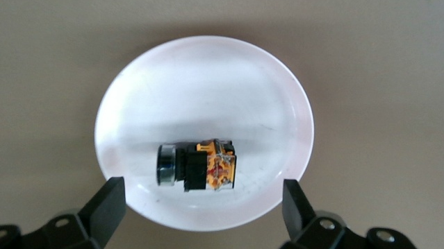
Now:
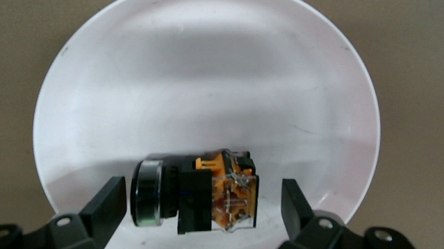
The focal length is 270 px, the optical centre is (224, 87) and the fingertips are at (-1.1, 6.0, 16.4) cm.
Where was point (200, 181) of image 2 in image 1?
[200, 158]
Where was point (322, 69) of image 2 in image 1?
[279, 89]
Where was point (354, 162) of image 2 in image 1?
[299, 150]
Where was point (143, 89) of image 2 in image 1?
[164, 98]
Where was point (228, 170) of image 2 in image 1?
[218, 151]
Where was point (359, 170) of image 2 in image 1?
[302, 155]
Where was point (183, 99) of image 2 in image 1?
[189, 105]
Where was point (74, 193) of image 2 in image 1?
[113, 162]
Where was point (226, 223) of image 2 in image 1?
[215, 185]
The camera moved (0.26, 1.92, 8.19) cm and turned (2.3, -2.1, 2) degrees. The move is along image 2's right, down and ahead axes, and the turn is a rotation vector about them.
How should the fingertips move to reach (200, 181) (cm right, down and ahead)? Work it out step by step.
Match in image 1: (200, 158)
Lens distortion: small
Corrected for the turn = (200, 158) rotated by (-2.3, 2.1, -2) degrees = (212, 170)
Shift in x = 212 - 200 = 12 px
Pixels from centre = 212 - 224 = -12 px
Depth = (focal length * move right - pixels from centre * move ahead) / shift = (270 * 0.26 - (-12) * 8.19) / 12 = (70.2 - (-98.28)) / 12 = 168.48 / 12 = 14.0 cm
Right of the camera = (x - centre x) * depth / focal length = (200 - 224) * 14.0 / 270 = -1.2 cm
Down from the camera = (y - centre y) * depth / focal length = (181 - 87) * 14.0 / 270 = 4.9 cm
From the fingertips = (right, down, depth) - fingertips = (-1.2, 4.9, 14.0) - (-1.1, 6.0, 16.4) = (-0.1, -1.1, -2.4) cm
Would the fingertips close on that exact spot? maybe
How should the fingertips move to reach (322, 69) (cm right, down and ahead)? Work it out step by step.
Match in image 1: (279, 89)
Lens distortion: small
Corrected for the turn = (279, 89) rotated by (-2.3, 2.1, -2) degrees = (290, 98)
Shift in x = 290 - 322 = -32 px
Pixels from centre = 290 - 224 = 66 px
Depth = (focal length * move right - pixels from centre * move ahead) / shift = (270 * 0.26 - 66 * 8.19) / (-32) = (70.2 - 540.54) / (-32) = -470.34 / (-32) = 14.7 cm
Right of the camera = (x - centre x) * depth / focal length = (322 - 224) * 14.7 / 270 = 5.3 cm
Down from the camera = (y - centre y) * depth / focal length = (69 - 87) * 14.7 / 270 = -1.0 cm
From the fingertips = (right, down, depth) - fingertips = (5.3, -1.0, 14.7) - (-1.1, 6.0, 16.4) = (6.4, -7.0, -1.7) cm
Would the fingertips close on that exact spot? no
